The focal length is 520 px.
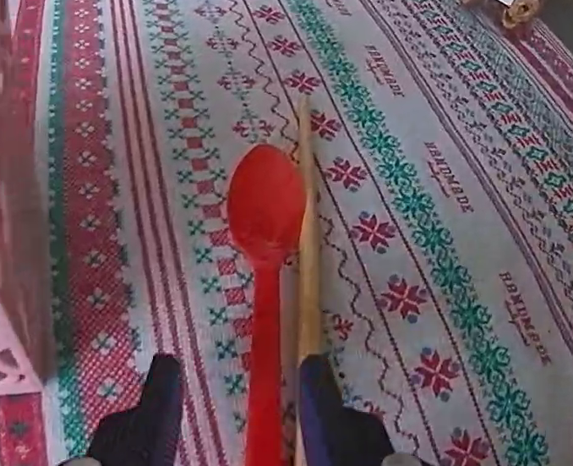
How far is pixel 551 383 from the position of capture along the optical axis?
162 millimetres

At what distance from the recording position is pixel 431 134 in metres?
0.229

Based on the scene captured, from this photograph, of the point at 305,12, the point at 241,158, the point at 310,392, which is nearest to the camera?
the point at 310,392

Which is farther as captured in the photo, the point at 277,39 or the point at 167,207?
the point at 277,39

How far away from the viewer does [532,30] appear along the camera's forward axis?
1.110ft

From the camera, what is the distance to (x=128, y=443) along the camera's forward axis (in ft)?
0.258

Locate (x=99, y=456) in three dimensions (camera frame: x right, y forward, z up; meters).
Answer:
(-0.030, 0.076, -0.037)

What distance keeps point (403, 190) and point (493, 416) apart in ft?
0.305

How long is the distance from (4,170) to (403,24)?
0.255 m

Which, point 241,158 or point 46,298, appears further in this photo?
point 241,158

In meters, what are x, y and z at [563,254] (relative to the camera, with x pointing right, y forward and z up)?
(0.121, 0.203, -0.009)

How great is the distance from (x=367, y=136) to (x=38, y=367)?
0.159m

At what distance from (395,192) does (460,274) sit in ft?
0.135

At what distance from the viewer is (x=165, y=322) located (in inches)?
5.74

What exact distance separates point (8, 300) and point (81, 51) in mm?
155

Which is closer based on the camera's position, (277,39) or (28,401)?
(28,401)

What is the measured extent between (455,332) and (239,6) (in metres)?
0.195

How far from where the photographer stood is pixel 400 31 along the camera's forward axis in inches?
10.98

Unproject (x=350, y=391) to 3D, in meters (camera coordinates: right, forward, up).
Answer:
(0.019, 0.147, -0.046)

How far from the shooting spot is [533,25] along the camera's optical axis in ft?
1.140

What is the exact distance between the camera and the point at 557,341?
0.175 meters

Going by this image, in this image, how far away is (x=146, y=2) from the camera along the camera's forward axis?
0.241 metres

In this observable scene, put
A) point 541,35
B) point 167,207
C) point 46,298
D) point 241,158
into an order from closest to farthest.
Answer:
point 46,298 < point 167,207 < point 241,158 < point 541,35
